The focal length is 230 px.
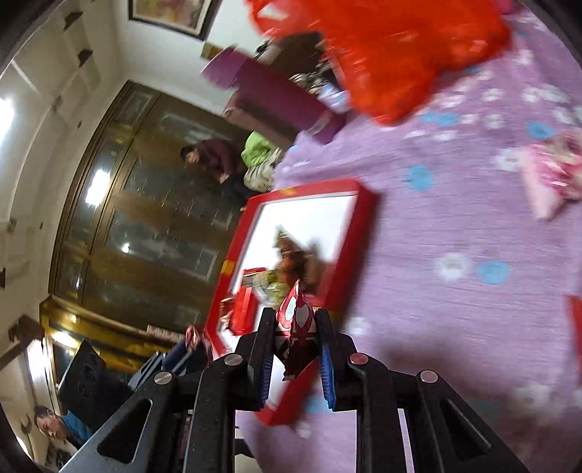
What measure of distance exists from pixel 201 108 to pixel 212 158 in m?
1.225

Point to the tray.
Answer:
(358, 198)

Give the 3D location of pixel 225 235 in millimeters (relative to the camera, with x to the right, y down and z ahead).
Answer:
(-897, -17, 3122)

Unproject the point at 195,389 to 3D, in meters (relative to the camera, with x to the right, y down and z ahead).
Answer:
(-0.033, 0.052, 0.063)

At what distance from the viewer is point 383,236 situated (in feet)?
0.619

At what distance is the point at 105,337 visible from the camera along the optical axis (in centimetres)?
210.1

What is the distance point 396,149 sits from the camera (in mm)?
207

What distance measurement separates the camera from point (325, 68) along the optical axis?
0.341 meters

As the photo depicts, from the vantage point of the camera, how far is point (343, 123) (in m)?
0.313

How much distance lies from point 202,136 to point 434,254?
10.956 ft

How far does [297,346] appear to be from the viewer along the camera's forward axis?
3.65 inches

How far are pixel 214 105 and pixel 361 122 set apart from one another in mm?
3278

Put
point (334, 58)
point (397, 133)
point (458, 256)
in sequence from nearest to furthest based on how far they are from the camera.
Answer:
point (458, 256) < point (397, 133) < point (334, 58)

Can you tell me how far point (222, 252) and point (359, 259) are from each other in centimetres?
308.6

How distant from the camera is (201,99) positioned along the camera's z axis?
269.6 cm

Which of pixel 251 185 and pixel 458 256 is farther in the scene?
pixel 251 185

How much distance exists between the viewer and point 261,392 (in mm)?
65

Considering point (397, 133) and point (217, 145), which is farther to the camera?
point (217, 145)
